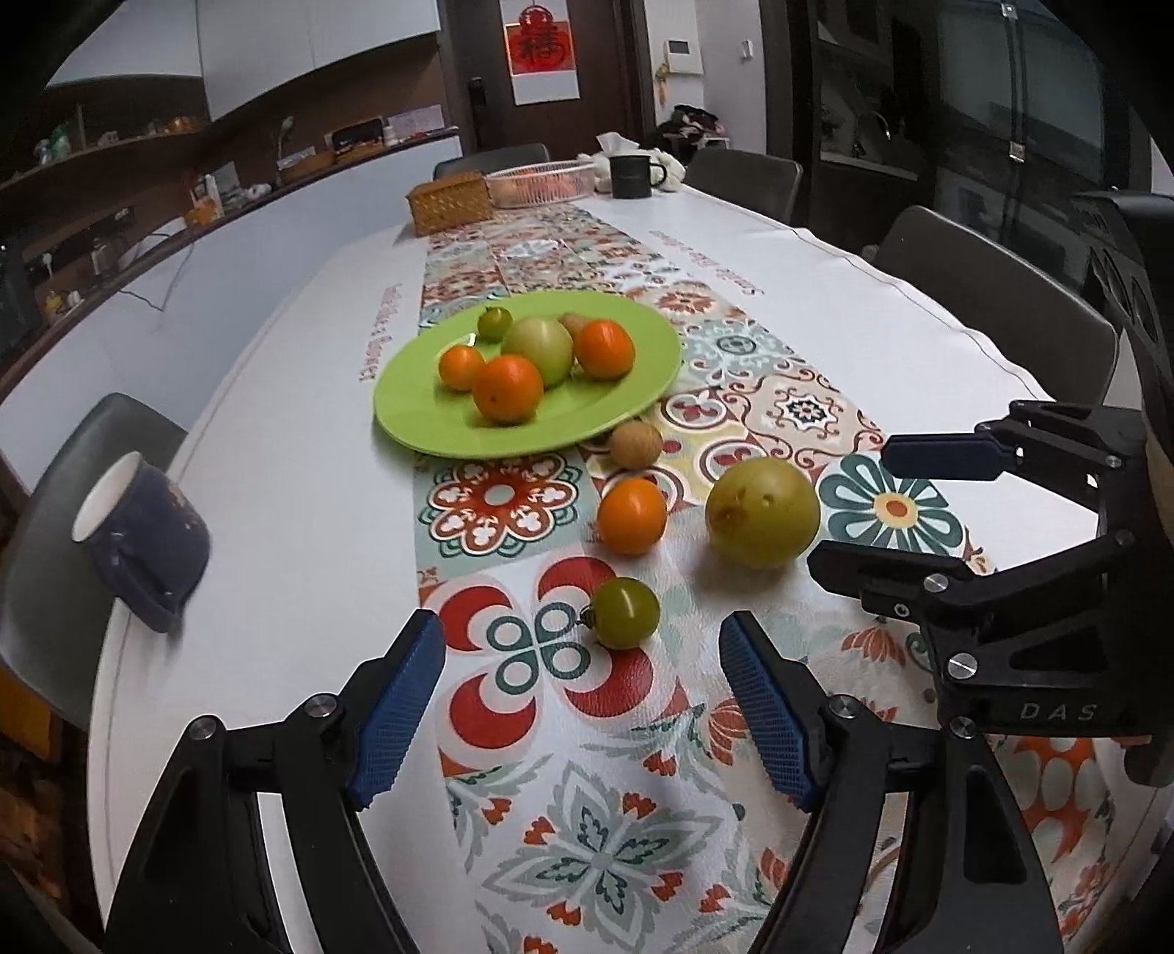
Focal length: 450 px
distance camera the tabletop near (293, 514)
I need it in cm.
24.9

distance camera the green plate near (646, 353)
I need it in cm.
29.6

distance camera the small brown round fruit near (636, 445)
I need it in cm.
22.6

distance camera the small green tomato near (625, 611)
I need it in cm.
16.2

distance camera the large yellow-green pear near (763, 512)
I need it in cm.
16.1

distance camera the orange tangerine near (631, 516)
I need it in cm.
18.9

